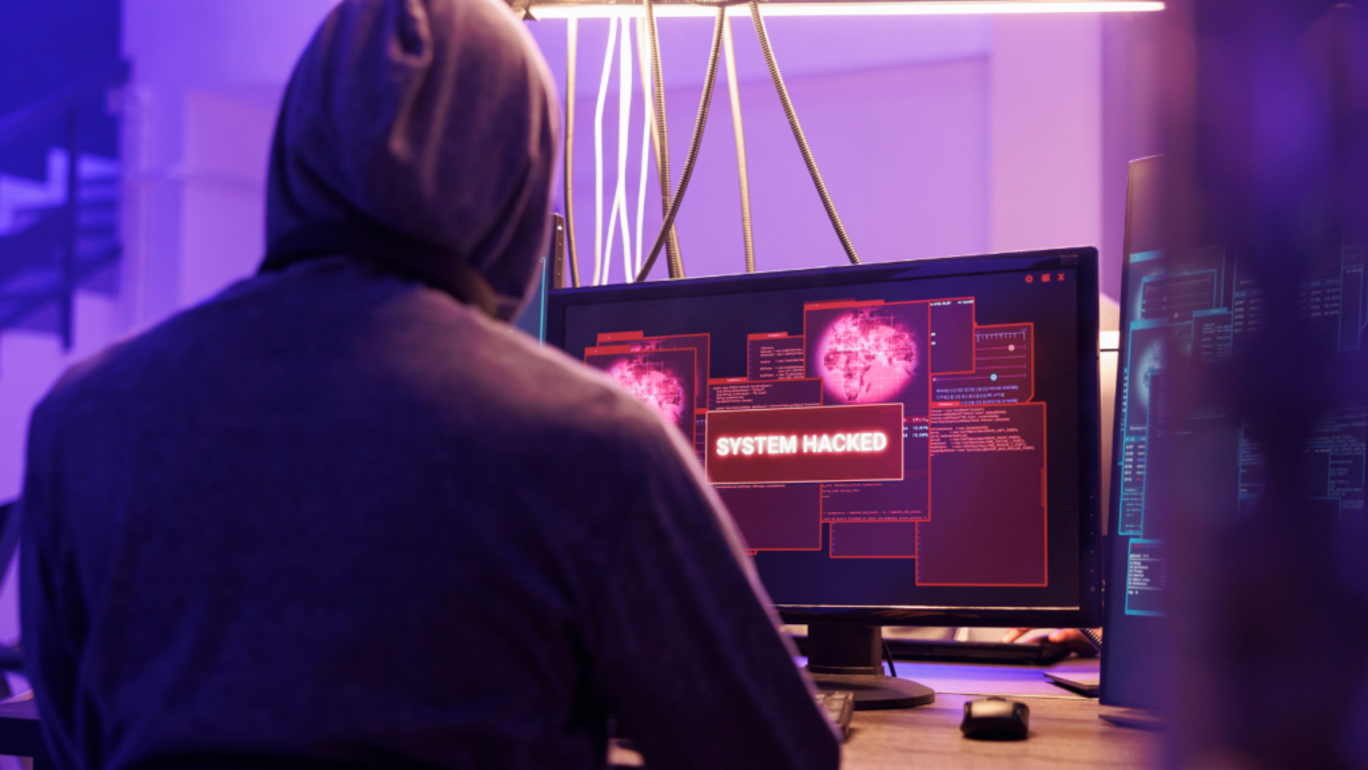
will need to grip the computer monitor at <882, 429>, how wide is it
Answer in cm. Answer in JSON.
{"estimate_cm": 53.0}

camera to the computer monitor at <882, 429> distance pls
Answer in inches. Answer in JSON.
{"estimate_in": 49.5}

